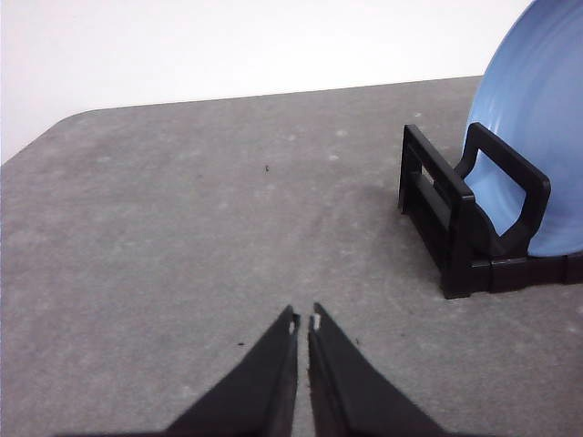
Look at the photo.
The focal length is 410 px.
Q1. Would you say the spot at [565, 298] lies more than 0.62 m from where the camera is?
(1) Yes
(2) No
A1. (2) No

Q2. What's the camera depth reading for the spot at [386, 208]?
(1) 0.22 m
(2) 0.38 m
A2. (2) 0.38 m

Q3. How far does the spot at [230, 114] sit from the spot at [378, 255]?
(1) 0.41 m
(2) 1.40 m
(3) 0.76 m
A3. (1) 0.41 m

Q4. What's the distance from my viewpoint to the spot at [313, 33]?
(1) 0.66 m
(2) 0.30 m
A4. (1) 0.66 m

Q5. For this image, determine the depth of the spot at [154, 324].
(1) 0.29 m
(2) 0.54 m
A5. (1) 0.29 m

Q6. What is the true 3D distance from the spot at [386, 208] to the spot at [154, 324]?
(1) 0.06 m
(2) 0.11 m
(3) 0.22 m
(4) 0.43 m
A6. (3) 0.22 m

